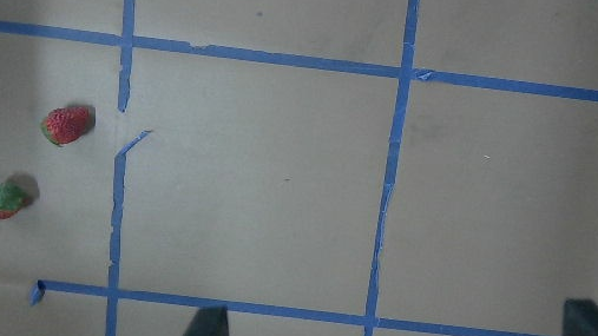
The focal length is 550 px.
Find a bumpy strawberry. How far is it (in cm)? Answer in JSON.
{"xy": [67, 123], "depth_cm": 46.5}
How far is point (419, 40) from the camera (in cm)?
47.5
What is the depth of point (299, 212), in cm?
50.2
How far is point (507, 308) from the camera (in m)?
0.518
